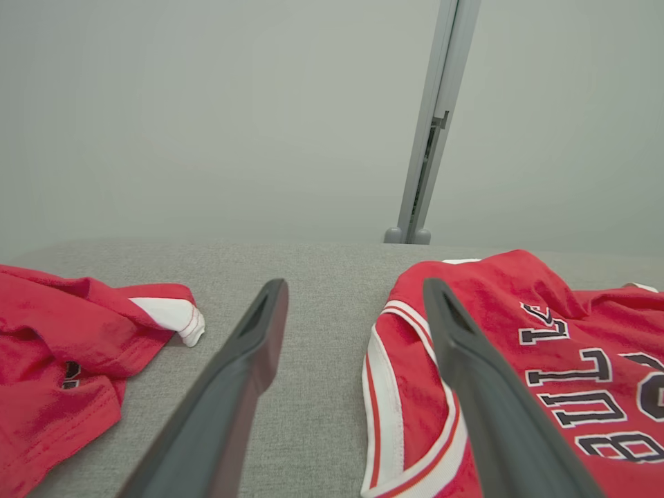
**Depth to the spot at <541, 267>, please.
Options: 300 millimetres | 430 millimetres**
300 millimetres

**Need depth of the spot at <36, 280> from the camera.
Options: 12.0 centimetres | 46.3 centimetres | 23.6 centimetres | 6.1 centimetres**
23.6 centimetres

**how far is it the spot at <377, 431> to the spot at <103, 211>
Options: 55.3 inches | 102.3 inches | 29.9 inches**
29.9 inches

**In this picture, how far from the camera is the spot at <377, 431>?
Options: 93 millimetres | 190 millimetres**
190 millimetres

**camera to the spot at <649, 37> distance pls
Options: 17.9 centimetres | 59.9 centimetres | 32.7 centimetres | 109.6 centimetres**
59.9 centimetres

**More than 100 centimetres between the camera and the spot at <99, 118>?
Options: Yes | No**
No

